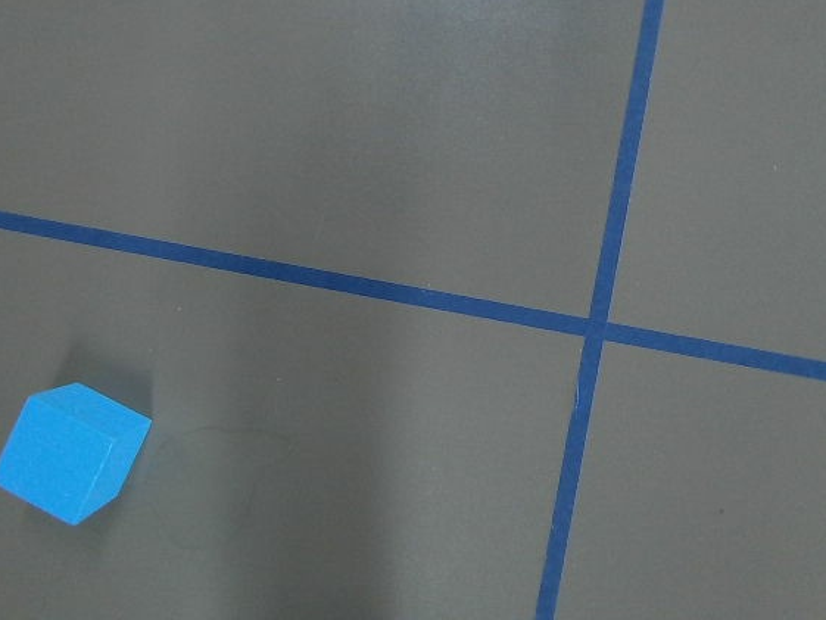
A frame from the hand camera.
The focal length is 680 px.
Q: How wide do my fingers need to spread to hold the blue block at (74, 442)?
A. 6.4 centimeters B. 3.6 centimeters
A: A
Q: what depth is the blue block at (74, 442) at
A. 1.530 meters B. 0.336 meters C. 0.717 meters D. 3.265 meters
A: B
